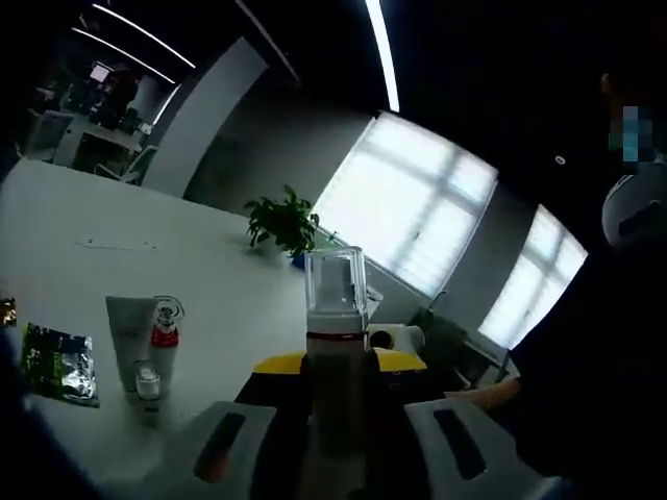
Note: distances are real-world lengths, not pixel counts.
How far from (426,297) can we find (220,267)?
215.8 cm

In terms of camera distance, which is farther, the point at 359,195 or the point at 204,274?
the point at 359,195

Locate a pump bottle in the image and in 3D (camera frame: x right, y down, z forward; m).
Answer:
(336, 344), at (-0.001, 0.042, 0.093)

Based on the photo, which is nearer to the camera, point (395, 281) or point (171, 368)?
point (171, 368)

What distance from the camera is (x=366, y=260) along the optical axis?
249.3 centimetres

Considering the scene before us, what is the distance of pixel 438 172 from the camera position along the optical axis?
230.9cm

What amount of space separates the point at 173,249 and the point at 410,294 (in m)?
2.248

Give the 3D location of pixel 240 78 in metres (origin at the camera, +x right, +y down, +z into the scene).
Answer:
(-1.350, -2.372, 2.139)

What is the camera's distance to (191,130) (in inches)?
82.45

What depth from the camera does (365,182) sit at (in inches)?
101.01

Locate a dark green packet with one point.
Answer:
(59, 363)

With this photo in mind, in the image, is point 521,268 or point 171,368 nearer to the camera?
point 171,368

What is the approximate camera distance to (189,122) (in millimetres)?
1990

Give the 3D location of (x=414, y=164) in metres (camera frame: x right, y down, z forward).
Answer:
(0.920, -1.033, 2.401)

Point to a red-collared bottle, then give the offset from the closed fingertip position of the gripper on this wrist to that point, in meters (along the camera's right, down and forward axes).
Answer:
(166, 331), offset (-0.193, 0.043, 0.057)

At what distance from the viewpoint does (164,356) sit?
7.05 inches

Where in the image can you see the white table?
(125, 224)

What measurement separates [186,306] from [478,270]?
253.5cm

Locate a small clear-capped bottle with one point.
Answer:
(147,383)

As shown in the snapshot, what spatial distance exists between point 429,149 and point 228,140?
3164mm

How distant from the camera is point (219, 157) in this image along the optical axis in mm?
3124

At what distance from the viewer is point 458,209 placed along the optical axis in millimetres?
2230

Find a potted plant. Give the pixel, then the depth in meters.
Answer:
[280,223], 1.004 meters
